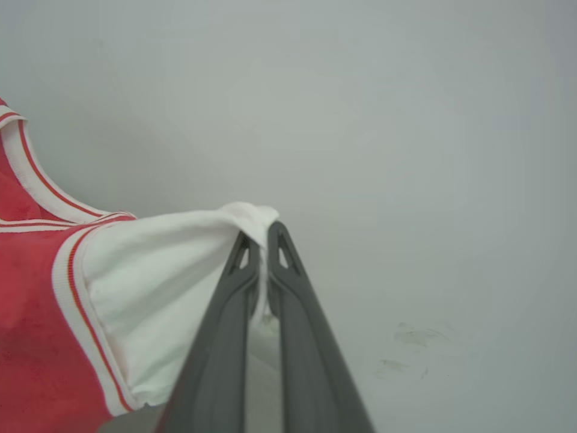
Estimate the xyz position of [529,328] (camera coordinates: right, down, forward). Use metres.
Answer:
(0.314, 0.146, 0.398)

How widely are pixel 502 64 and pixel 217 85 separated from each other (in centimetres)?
31.4

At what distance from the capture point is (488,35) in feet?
0.971

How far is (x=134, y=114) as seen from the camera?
384 millimetres

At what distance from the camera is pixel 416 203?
0.367m

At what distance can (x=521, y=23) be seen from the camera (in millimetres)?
287

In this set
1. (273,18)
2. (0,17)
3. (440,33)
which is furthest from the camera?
(0,17)

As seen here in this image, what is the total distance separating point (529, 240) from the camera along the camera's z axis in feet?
1.239

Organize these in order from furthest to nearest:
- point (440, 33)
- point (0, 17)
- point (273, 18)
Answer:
point (0, 17), point (273, 18), point (440, 33)

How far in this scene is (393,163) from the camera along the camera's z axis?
361 mm

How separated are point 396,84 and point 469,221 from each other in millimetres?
185

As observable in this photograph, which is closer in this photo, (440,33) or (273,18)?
(440,33)

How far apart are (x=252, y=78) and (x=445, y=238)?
1.014ft

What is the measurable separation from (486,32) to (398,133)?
0.122 metres

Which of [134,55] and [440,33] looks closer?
[440,33]

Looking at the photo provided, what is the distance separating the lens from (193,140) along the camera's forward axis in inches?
14.95

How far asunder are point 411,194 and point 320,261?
14.1 cm

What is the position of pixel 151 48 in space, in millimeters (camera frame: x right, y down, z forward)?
(-184, -227, 372)

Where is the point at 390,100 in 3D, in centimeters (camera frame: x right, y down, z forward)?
(11.7, -13.3, 34.3)

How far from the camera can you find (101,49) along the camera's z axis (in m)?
0.376

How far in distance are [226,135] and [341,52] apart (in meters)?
0.171

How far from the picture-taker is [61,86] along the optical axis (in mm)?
394
